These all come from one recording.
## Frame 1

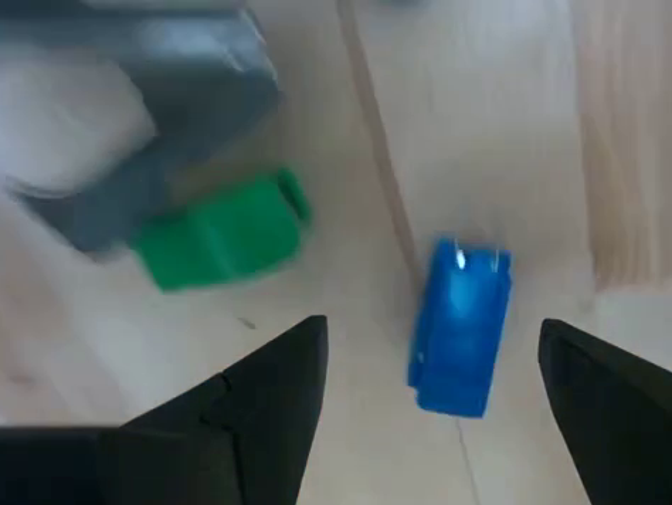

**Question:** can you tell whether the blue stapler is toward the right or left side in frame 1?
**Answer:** right

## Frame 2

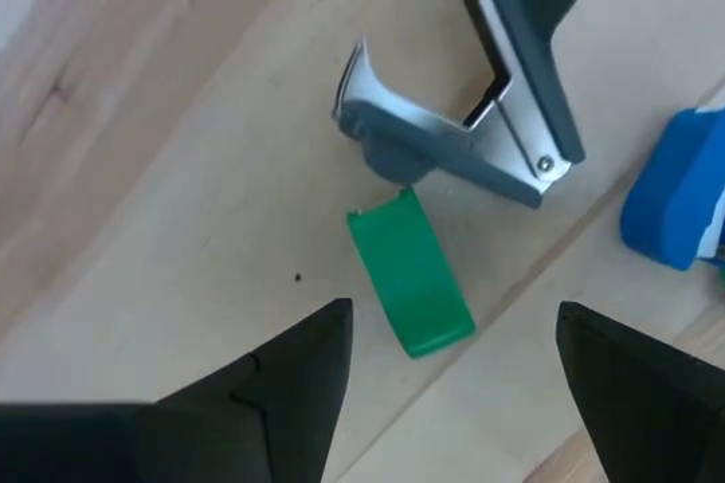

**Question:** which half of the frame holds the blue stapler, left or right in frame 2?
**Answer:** right

